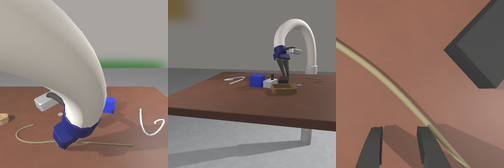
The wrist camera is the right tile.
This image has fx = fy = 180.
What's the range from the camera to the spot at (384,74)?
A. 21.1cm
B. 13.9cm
B. 13.9cm
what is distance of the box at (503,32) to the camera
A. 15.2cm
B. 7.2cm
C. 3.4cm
A. 15.2cm
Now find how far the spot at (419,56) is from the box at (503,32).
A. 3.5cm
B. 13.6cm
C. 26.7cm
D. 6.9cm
D. 6.9cm
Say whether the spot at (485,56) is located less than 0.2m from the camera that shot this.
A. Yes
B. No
A. Yes
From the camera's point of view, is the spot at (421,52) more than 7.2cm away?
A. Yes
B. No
A. Yes
